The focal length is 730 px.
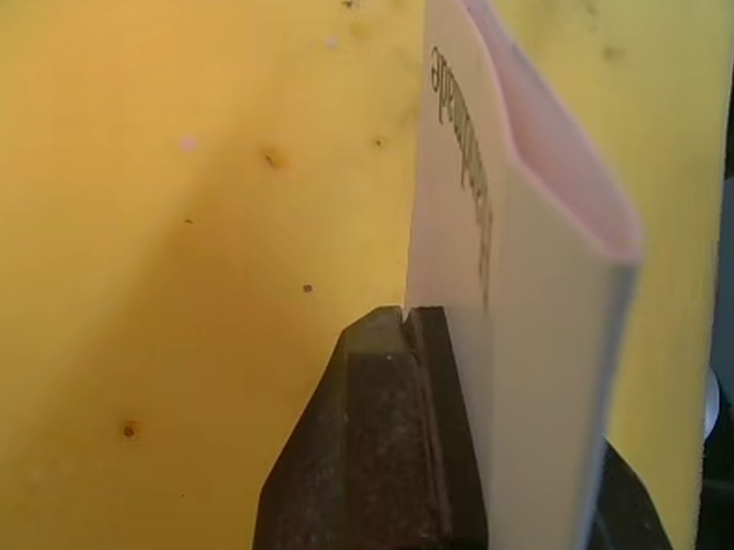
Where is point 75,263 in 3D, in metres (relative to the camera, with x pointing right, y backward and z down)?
(-0.046, -0.116, -0.002)

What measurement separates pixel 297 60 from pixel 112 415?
0.09 meters

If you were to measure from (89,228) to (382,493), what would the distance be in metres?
0.08

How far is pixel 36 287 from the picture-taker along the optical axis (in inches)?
4.37

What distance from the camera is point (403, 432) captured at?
0.07 meters

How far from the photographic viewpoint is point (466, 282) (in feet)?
0.23

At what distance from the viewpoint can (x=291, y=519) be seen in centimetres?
6.1

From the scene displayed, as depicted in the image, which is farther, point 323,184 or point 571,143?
point 323,184

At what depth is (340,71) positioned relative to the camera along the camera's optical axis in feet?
0.54

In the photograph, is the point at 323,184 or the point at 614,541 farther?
the point at 323,184

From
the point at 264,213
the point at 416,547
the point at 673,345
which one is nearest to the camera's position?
the point at 416,547

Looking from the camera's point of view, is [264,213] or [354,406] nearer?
[354,406]

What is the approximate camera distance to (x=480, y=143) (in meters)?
0.07

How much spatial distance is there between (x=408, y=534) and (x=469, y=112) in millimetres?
41

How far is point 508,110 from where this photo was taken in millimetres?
64

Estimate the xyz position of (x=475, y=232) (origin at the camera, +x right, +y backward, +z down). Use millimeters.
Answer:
(10, -66, -4)

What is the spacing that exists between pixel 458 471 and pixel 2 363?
0.07 m

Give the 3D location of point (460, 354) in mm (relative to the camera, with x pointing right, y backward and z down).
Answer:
(9, -69, 8)

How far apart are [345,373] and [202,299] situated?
59 millimetres

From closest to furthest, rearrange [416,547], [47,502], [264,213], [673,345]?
[416,547]
[47,502]
[264,213]
[673,345]

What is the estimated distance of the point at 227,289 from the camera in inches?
5.02

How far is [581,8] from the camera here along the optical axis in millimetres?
229
